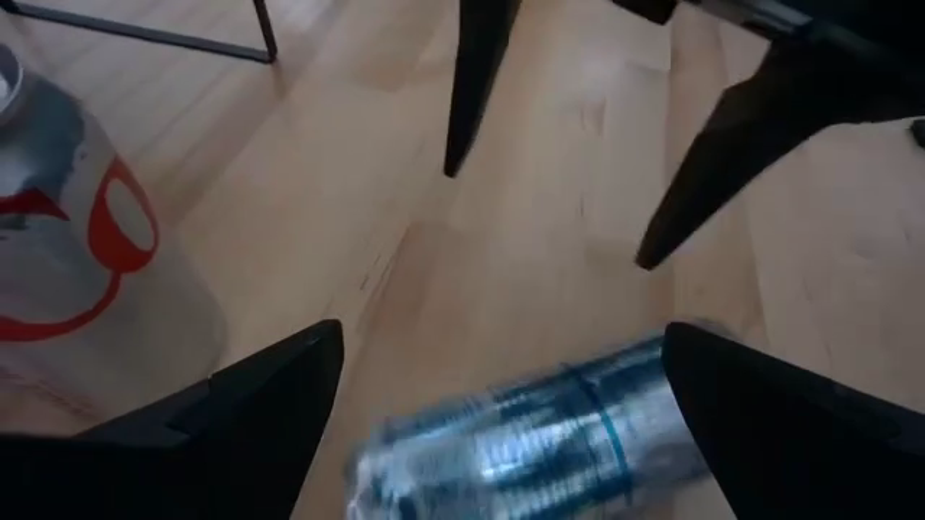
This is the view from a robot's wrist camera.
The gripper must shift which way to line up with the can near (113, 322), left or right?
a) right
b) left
b)
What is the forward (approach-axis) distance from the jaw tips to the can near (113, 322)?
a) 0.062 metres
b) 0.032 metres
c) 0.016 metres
b)
